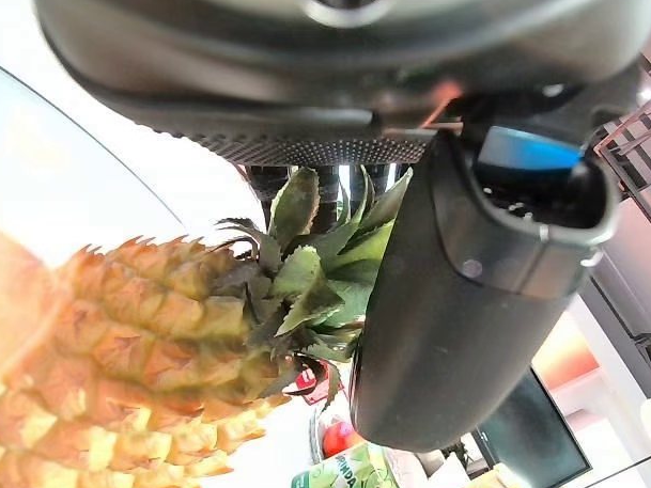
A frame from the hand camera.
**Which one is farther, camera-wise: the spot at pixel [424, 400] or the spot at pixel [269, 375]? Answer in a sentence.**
The spot at pixel [269, 375] is farther.

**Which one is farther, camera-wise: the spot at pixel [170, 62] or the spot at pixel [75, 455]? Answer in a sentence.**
The spot at pixel [75, 455] is farther.

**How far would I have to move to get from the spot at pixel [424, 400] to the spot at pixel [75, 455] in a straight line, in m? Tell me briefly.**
roughly 0.099 meters

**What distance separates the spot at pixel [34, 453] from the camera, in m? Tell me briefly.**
About 0.090 meters from the camera.

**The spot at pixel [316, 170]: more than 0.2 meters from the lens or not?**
no

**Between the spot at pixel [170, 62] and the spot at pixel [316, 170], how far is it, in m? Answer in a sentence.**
That's roughly 0.050 meters.

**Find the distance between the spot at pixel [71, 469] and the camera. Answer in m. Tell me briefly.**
0.093 meters, roughly.

